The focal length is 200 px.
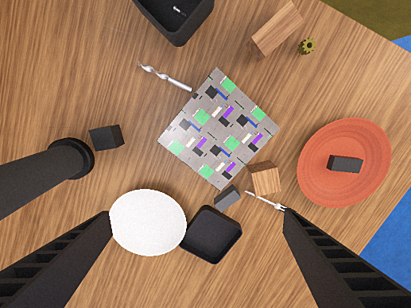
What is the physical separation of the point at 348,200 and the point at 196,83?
0.43 metres

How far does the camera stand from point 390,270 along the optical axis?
4.928 feet

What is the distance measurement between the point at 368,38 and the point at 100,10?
0.51 meters

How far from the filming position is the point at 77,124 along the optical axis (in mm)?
441

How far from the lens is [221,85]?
36.6 centimetres

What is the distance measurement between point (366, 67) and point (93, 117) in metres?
0.57

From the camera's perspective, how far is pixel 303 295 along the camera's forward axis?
0.56 meters

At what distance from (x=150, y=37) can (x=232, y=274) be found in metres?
0.59

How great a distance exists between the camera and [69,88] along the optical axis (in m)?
0.42

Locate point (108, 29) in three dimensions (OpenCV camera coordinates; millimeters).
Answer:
(-178, -230, 395)

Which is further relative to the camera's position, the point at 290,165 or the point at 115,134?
the point at 290,165

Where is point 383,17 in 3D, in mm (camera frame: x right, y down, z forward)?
(577, -441, 651)

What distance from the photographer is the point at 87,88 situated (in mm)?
422

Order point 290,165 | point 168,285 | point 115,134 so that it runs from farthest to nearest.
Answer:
point 168,285 → point 290,165 → point 115,134

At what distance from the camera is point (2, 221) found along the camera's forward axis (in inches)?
19.75

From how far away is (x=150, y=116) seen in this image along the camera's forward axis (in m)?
0.43

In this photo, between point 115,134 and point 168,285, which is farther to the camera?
point 168,285
